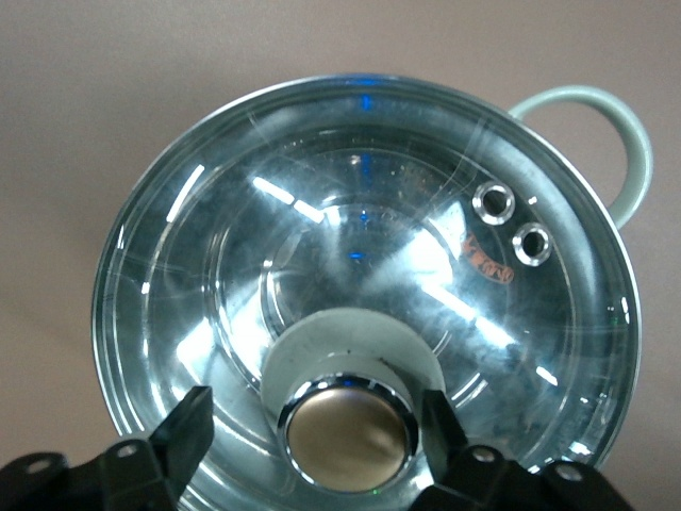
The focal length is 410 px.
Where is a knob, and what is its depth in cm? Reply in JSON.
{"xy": [351, 431], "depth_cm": 12.4}
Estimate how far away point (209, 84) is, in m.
0.29
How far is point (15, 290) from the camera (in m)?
0.33
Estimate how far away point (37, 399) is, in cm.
35.5
